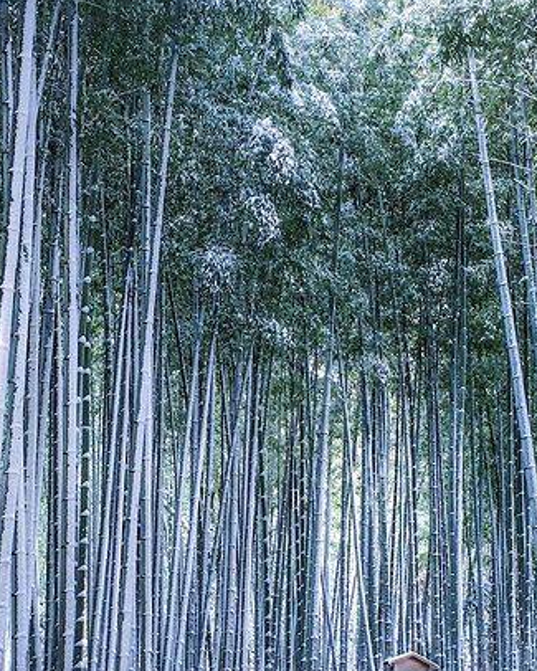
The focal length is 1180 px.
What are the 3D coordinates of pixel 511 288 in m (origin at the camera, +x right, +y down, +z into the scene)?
(1.87, -0.35, 9.23)

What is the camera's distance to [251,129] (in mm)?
6609

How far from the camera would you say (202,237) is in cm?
704

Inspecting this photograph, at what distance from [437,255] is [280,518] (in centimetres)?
238

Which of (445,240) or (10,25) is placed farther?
(445,240)

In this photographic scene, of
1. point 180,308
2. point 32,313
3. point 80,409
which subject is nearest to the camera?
point 32,313

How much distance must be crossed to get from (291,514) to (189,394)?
2.12 m

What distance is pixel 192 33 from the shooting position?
539cm

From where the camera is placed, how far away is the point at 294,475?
9181 mm

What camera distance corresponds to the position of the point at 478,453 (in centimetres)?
1086

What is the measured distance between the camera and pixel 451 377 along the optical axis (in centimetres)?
953

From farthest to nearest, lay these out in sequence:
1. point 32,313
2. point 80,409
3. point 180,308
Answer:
1. point 180,308
2. point 80,409
3. point 32,313

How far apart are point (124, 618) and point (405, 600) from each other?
6.03 m

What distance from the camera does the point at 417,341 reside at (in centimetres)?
1006

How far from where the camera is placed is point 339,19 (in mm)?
9239

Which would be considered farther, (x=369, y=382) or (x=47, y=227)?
(x=369, y=382)

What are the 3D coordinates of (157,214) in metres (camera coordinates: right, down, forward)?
(-0.44, -0.47, 4.82)

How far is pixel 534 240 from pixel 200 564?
3.17m

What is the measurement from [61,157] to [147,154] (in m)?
0.61

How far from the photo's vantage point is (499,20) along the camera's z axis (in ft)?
20.8

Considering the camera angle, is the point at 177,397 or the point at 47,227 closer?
the point at 47,227

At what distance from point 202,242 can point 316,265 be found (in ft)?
5.56

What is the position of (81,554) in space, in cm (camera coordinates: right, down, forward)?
(-71, 82, 437)
